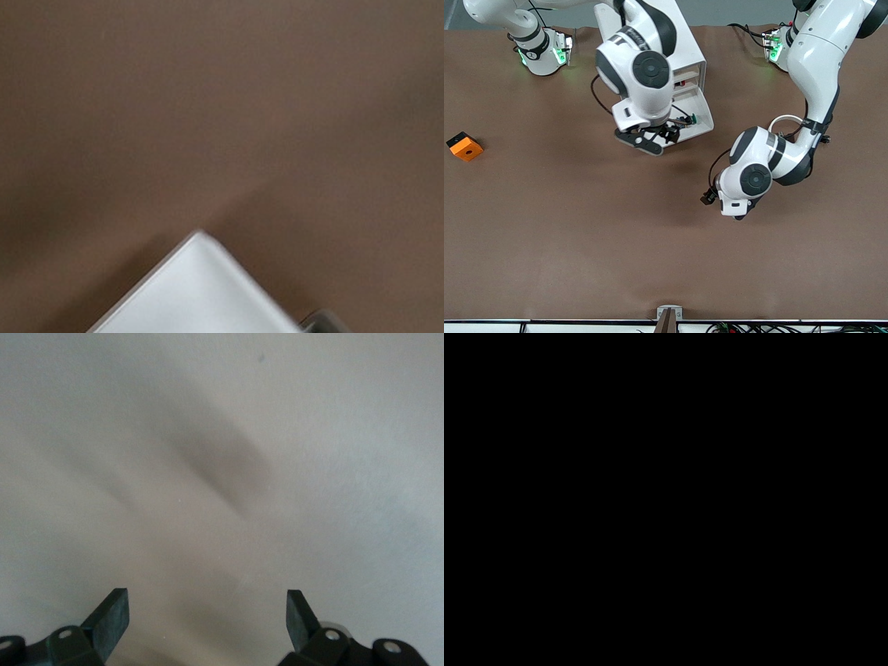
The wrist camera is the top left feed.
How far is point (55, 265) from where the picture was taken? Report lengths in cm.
39.8 cm.

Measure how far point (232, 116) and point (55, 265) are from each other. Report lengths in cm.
17.4 cm.

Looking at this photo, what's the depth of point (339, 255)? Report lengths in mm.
439 mm.

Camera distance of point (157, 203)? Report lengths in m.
0.405 m.

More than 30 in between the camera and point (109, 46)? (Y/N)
N.

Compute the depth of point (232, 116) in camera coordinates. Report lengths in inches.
15.8 in.

